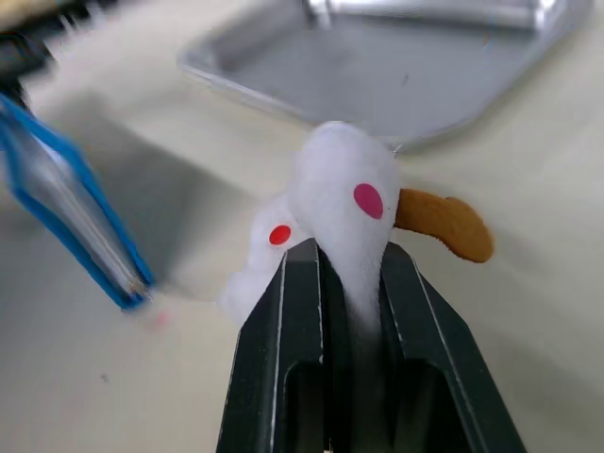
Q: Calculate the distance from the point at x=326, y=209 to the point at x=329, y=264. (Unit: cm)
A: 1.3 cm
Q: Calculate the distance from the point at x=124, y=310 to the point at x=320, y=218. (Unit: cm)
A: 16.0 cm
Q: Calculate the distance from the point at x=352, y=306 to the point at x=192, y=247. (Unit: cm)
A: 15.7 cm
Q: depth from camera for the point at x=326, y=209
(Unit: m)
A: 0.080 m
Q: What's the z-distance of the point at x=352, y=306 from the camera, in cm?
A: 6.7 cm
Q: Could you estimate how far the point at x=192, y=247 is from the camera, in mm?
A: 208 mm
